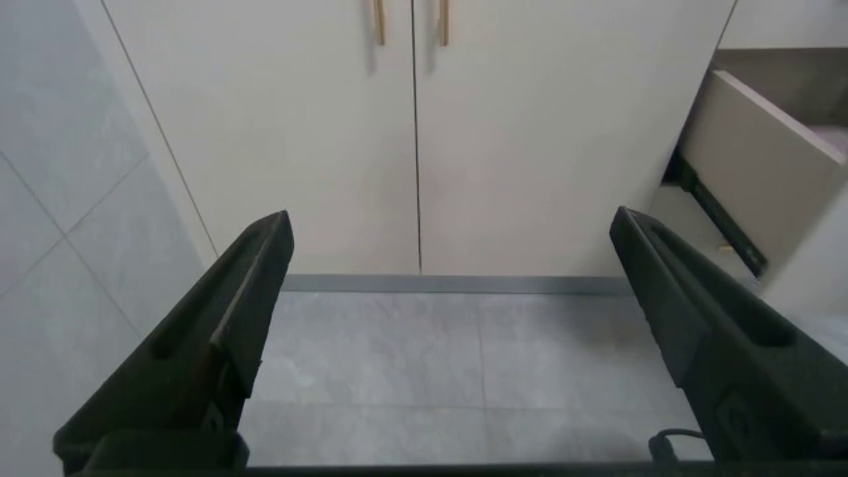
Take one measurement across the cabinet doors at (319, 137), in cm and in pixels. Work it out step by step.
Actual size ≈ 41.8 cm
Endpoints: (163, 137), (415, 137)
Size in pixels = 415 − 163 = 252 px
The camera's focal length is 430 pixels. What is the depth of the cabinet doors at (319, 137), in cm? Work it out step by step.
Distance = focal length × actual size / size in pixels = 430 × 41.8 / 252 = 71.3 cm
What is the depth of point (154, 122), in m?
0.680
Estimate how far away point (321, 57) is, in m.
0.614
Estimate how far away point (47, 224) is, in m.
0.521
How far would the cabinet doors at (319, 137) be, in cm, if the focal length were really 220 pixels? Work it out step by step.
Distance = focal length × actual size / size in pixels = 220 × 41.8 / 252 = 36.5 cm
